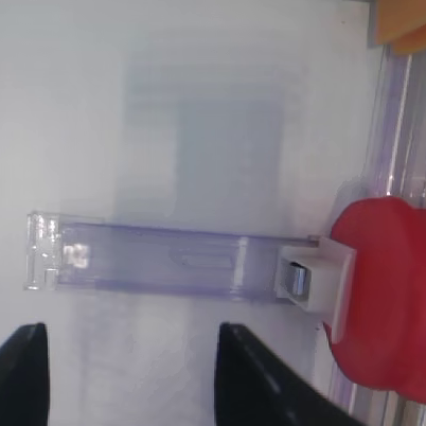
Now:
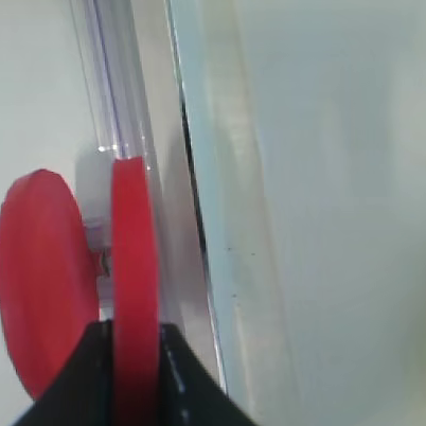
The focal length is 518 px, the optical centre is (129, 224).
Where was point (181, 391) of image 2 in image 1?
on the gripper
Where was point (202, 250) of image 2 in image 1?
hidden
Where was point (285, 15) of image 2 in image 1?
out of view
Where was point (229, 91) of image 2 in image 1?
out of view
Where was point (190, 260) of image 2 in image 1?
hidden
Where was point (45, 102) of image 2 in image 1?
[334, 138]
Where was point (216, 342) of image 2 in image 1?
hidden
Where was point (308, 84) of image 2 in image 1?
out of view
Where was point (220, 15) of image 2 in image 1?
out of view
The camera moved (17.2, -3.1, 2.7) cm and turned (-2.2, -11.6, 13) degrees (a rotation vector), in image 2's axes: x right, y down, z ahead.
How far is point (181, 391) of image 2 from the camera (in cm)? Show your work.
In image 1: it moves with the camera, so can't triangulate
Estimated depth ≈ 8.6 cm
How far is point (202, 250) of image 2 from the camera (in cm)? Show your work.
In image 1: hidden, so can't triangulate
Estimated depth ≈ 21.1 cm
